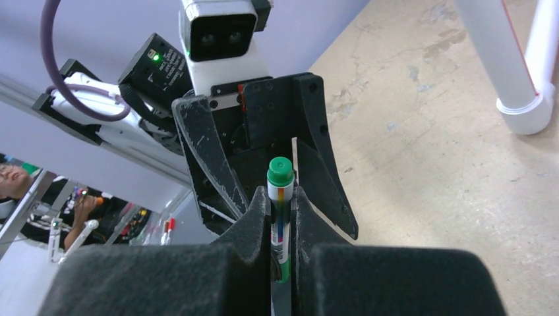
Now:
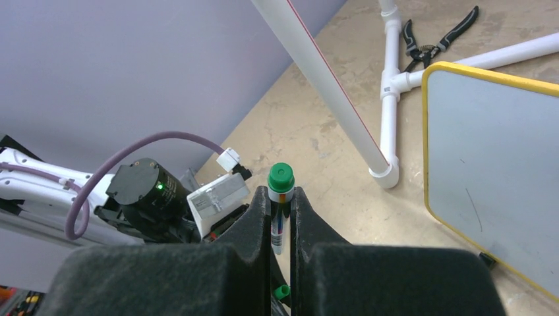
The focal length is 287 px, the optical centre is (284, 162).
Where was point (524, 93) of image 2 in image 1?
out of view
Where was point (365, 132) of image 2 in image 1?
[506, 27]
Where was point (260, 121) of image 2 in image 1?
[347, 49]
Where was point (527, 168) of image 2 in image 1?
out of view
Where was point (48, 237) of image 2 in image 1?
[138, 162]
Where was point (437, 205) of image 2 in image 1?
out of view
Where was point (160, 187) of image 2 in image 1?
moved
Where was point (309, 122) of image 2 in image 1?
[409, 45]
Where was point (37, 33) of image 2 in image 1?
out of view
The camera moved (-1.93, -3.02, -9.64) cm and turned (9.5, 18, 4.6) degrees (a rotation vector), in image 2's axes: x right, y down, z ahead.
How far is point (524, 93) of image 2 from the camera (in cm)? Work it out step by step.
Same point in image 1: out of view, so can't triangulate
Depth ≈ 18.4 cm
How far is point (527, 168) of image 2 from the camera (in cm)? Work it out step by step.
Same point in image 1: out of view, so can't triangulate
Depth ≈ 21.1 cm
